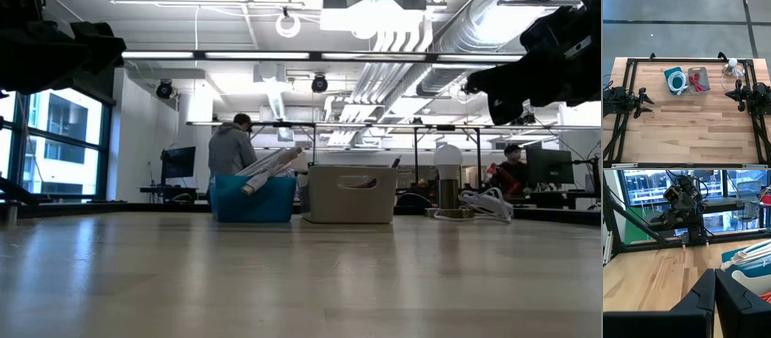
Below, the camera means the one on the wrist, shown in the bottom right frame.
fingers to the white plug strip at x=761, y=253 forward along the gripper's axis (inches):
9.8
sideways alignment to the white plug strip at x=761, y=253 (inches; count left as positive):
-5.0
